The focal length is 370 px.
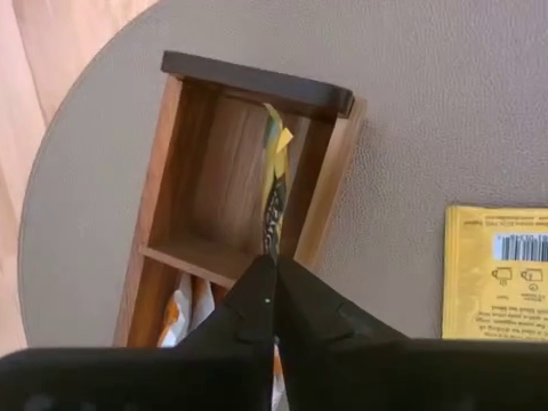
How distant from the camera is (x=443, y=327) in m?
0.179

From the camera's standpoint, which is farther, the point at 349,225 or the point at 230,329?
the point at 349,225

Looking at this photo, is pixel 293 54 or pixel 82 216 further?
pixel 82 216

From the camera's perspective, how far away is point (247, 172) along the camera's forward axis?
0.185 m

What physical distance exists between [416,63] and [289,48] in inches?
2.29

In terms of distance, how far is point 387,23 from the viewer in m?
0.172

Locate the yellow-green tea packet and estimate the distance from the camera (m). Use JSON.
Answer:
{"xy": [275, 182], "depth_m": 0.113}

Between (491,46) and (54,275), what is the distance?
0.892 ft

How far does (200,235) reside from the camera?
19.2cm

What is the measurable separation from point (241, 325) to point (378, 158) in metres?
0.134

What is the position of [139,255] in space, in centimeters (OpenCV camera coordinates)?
(-6.0, 2.2, 15.9)

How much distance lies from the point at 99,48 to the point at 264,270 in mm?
187

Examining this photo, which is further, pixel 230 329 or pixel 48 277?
pixel 48 277

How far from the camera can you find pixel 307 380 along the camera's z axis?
7.3cm

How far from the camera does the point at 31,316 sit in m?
0.242

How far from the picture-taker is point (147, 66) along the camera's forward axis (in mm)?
201

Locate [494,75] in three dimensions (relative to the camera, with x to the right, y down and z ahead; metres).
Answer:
(0.092, -0.055, 0.165)

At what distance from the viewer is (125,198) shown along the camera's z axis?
213mm
